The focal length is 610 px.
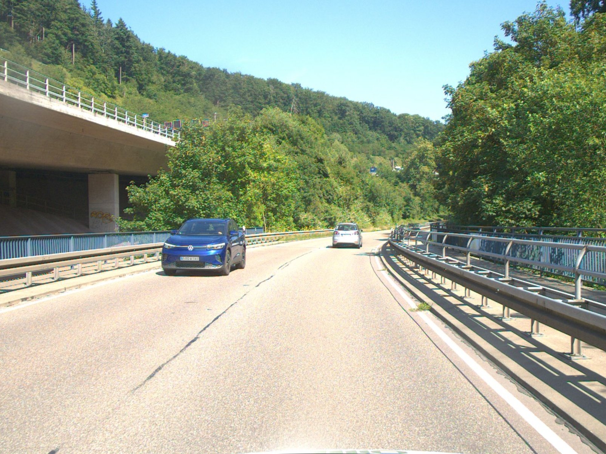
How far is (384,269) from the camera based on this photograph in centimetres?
1941

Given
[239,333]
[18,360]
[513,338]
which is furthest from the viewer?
[239,333]

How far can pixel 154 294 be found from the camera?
1265 cm

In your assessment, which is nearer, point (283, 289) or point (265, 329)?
point (265, 329)

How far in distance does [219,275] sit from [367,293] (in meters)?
5.25

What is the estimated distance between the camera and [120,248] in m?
18.2

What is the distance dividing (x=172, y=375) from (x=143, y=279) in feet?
32.6

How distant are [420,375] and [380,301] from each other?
5.69m

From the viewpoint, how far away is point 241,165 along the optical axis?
44735 millimetres

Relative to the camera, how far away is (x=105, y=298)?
11937 mm

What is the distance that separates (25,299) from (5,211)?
4489cm

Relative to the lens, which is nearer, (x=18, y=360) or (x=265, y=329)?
(x=18, y=360)

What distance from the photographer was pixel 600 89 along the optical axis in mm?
15566

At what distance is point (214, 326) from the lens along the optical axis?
8.96m

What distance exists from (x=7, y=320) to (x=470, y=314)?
708 cm

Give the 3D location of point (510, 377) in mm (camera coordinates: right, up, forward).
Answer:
(2075, -1435, 6045)

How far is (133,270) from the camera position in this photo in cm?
1787

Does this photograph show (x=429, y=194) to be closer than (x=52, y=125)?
Yes

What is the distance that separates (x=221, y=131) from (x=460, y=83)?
22174 mm

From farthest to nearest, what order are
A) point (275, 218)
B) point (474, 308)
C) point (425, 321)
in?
point (275, 218) > point (474, 308) > point (425, 321)

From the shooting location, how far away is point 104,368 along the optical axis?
20.8 ft

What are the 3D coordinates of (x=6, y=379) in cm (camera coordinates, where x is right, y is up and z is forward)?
(-282, -138, 594)

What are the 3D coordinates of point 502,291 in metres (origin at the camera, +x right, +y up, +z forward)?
(2.80, -0.87, 8.52)
